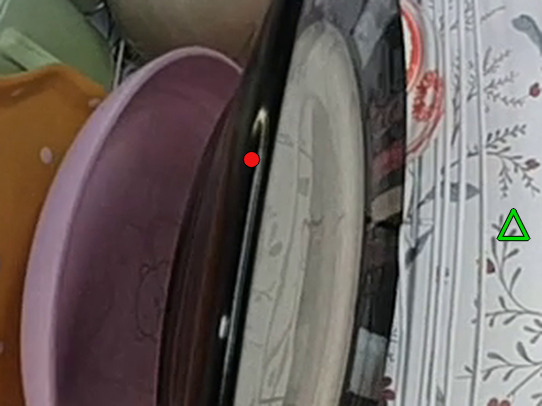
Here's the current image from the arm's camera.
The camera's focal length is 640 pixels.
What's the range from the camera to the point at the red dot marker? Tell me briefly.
3.1 in or so.
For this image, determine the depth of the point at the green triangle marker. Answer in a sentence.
The depth is 13.0 in.
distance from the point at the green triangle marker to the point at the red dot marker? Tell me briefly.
Straight line: 11.3 in.
